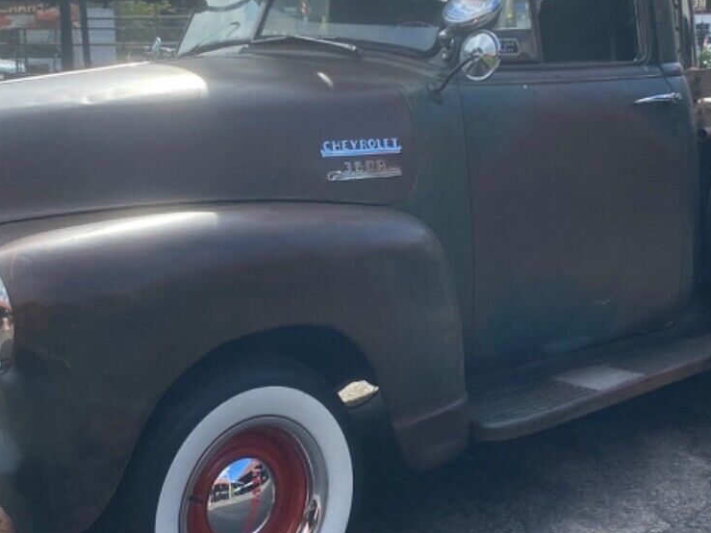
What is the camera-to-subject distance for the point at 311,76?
3.85 metres

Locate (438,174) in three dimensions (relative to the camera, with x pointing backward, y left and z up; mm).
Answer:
(-3877, -263, 292)

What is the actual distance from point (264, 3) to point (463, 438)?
1.80m

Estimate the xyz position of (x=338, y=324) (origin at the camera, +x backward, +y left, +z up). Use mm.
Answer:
(-3398, 48, -162)

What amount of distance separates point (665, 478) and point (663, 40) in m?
1.67

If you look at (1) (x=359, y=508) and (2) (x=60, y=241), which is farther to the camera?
(1) (x=359, y=508)

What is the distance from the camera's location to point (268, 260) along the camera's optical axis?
3212 mm

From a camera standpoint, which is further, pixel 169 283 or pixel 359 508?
pixel 359 508

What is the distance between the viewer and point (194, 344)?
3062mm

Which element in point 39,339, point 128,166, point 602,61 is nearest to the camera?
point 39,339

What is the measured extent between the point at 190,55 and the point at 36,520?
223 cm

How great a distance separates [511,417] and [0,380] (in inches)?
67.7

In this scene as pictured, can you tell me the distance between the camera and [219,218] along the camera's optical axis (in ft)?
10.6

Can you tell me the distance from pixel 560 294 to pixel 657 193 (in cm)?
65

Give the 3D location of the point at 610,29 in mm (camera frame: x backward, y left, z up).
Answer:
(-4658, -973, 906)

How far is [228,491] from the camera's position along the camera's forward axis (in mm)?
3296

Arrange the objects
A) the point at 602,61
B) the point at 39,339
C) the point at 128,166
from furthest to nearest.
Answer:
1. the point at 602,61
2. the point at 128,166
3. the point at 39,339

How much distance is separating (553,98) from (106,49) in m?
17.3

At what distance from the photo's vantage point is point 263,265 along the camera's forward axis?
3.20m

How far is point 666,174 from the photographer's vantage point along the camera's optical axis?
15.3 ft

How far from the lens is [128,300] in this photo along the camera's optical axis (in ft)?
9.61

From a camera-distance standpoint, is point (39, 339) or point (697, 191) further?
point (697, 191)

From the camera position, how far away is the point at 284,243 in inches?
129
